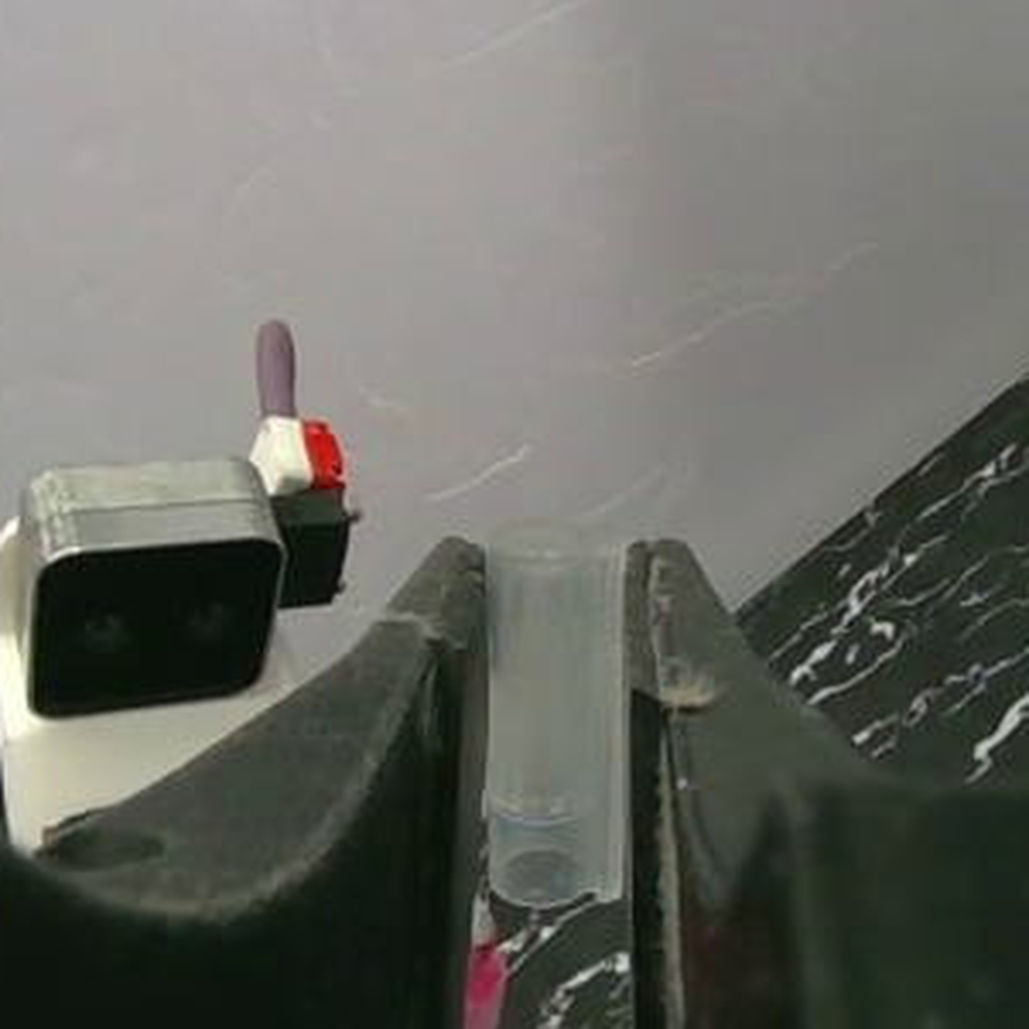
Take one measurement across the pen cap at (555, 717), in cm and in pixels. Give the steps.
Actual span ≈ 3.5 cm
Opposite edges: (555, 524), (555, 904)
Apparent span = 904 − 524 = 380 px
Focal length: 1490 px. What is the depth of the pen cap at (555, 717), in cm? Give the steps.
Depth = focal length × actual span ÷ apparent span = 1490 × 3.5 ÷ 380 = 13.7 cm
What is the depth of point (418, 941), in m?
0.10
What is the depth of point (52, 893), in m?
0.04
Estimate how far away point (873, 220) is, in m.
0.85
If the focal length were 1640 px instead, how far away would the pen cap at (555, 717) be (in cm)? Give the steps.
Depth = focal length × actual span ÷ apparent span = 1640 × 3.5 ÷ 380 = 15.1 cm
